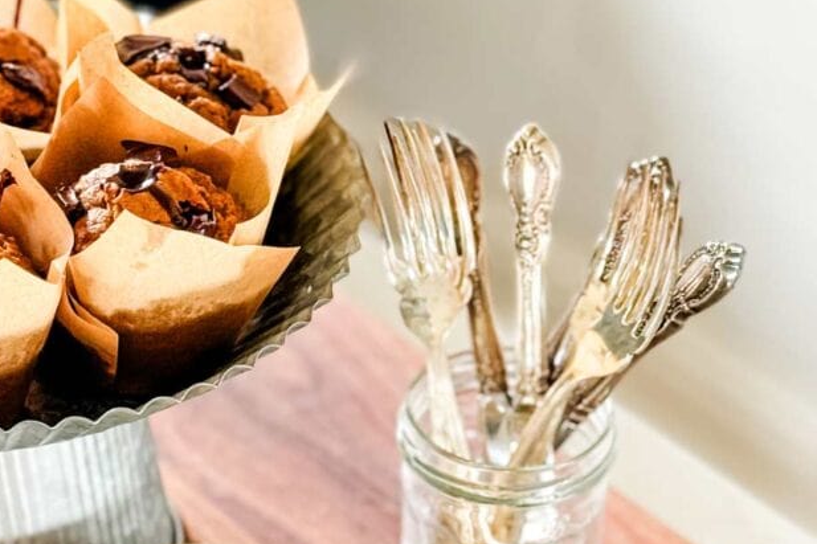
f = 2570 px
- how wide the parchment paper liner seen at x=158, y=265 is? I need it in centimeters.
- Approximately 7.2 cm
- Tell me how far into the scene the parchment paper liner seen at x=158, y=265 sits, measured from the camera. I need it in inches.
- Approximately 31.9 in
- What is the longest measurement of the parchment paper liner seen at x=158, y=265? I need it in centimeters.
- Approximately 11.4 cm
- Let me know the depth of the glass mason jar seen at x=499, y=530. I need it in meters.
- Approximately 0.886 m
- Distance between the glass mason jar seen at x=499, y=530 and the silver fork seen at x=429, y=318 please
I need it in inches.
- Approximately 3.1 in
